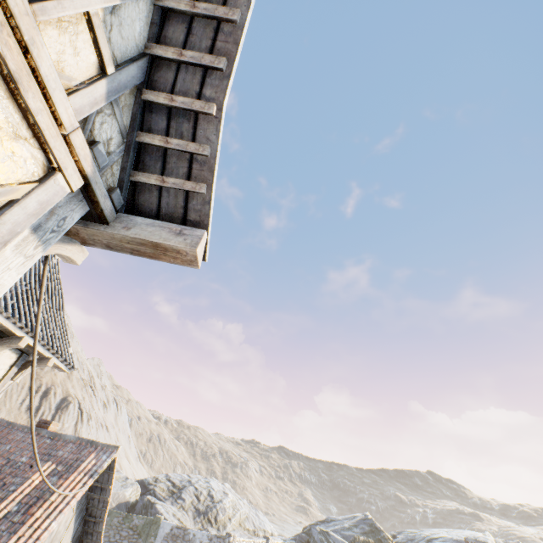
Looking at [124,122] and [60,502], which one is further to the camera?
[60,502]

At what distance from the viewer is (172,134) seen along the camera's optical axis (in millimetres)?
2447

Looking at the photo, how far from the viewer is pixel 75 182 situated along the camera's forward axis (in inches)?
75.0

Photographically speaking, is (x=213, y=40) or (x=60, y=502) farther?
(x=60, y=502)

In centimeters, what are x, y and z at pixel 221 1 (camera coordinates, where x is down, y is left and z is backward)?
(-240, 45, -241)

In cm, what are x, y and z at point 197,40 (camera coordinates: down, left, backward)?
(-205, 66, -241)

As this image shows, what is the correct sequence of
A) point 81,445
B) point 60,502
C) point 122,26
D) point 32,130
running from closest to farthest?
1. point 32,130
2. point 122,26
3. point 60,502
4. point 81,445

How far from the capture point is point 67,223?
1994 millimetres

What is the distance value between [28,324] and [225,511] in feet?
114

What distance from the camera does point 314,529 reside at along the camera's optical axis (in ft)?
90.5

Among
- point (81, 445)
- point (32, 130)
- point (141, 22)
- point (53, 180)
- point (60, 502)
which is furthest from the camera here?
point (81, 445)

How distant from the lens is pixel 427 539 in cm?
2903

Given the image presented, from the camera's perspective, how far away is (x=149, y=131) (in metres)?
2.46

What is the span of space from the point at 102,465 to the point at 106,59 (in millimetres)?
10873

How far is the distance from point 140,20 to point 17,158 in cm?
164

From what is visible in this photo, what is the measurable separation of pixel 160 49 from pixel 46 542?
12.5 metres

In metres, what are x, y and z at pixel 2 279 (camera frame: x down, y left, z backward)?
(0.05, 1.59, -1.61)

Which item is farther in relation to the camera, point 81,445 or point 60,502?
point 81,445

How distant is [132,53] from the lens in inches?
88.4

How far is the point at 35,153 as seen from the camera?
164cm

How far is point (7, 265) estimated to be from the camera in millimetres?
1619

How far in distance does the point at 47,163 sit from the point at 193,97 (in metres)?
1.31

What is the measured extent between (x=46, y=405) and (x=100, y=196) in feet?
199
